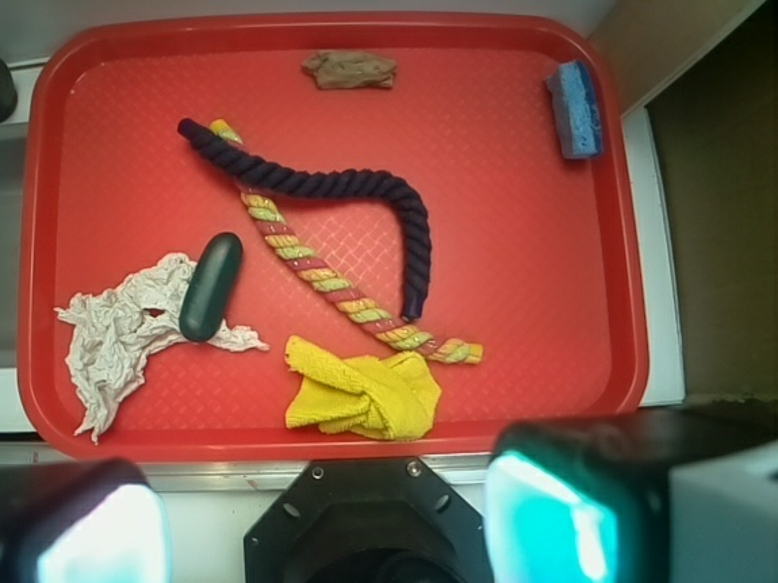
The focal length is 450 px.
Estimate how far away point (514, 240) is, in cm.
30.6
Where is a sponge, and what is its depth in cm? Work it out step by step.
Pixel: (574, 108)
Endpoints: (555, 115), (598, 106)
Apparent span = √((598 − 555)² + (115 − 106)²) = 44 px
Actual span ≈ 2.8 cm
Depth = focal length × actual span / apparent span = 450 × 2.8 / 44 = 28.6 cm
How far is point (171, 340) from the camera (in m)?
0.29
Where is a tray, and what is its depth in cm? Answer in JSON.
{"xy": [514, 271], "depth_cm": 30.5}
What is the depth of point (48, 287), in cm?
29.7
